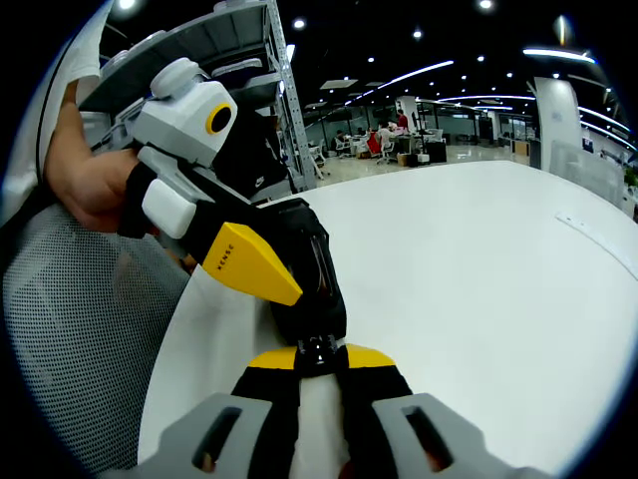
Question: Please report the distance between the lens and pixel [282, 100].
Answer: roughly 119.1 centimeters

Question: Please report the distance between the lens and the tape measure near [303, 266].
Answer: roughly 11.9 centimeters

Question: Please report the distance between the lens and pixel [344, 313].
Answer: roughly 12.3 centimeters

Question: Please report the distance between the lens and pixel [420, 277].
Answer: roughly 17.2 centimeters

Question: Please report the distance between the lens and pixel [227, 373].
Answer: roughly 12.0 centimeters

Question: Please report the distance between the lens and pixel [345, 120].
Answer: roughly 538.8 centimeters

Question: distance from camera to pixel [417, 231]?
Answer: roughly 24.2 centimeters

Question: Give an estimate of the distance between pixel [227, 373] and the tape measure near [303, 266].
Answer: roughly 9.8 centimeters

